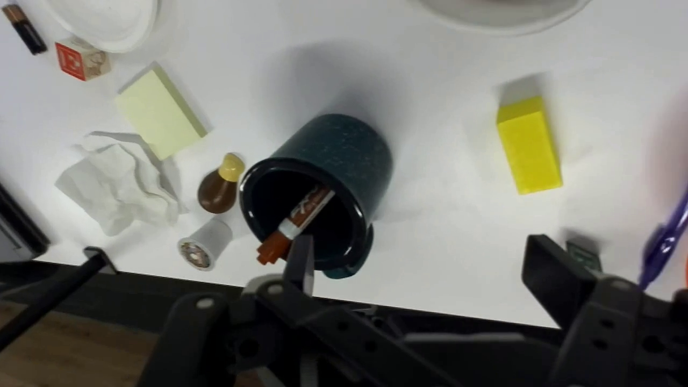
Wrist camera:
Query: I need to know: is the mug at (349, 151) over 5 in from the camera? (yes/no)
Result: Yes.
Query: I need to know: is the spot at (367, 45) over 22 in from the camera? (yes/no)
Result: No.
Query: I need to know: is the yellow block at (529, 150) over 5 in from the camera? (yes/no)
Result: Yes.
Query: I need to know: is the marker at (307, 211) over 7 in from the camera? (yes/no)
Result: Yes.
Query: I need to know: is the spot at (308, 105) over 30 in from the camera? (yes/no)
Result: No.
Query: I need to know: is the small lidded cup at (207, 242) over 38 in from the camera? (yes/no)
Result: No.
